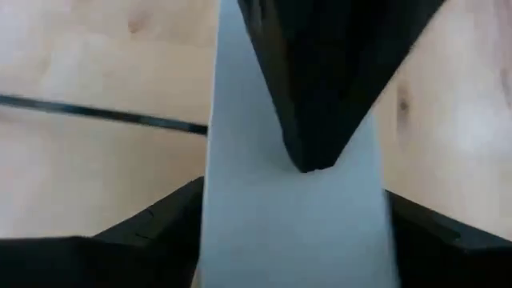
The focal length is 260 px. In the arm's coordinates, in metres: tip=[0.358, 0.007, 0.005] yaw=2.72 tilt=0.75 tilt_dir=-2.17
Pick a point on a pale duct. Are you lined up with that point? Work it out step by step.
Pale duct: at (280, 216)
Where the gripper would land if lowered vertically: (282, 191)
Offset right in the picture ≈ -0.010 m
Offset up in the picture ≈ -0.015 m
Picture right, in the arm's axes = (cos(yaw), sin(yaw)) = (cos(2.72), sin(2.72)) = (-0.912, 0.409)
Picture up, in the arm's axes = (-sin(yaw), cos(yaw)) = (-0.409, -0.912)
Move = offset right * picture right + offset up * picture up = -0.010 * (-0.912, 0.409) + (-0.015) * (-0.409, -0.912) = (0.015, 0.010) m
Goal = tip + move = (0.358, 0.007) + (0.015, 0.010) = (0.373, 0.017) m
Distance to move = sqrt(0.015^2 + 0.010^2) = 0.018 m
Lined up (within 0.02 m)? 0.018 < 0.02, so yes
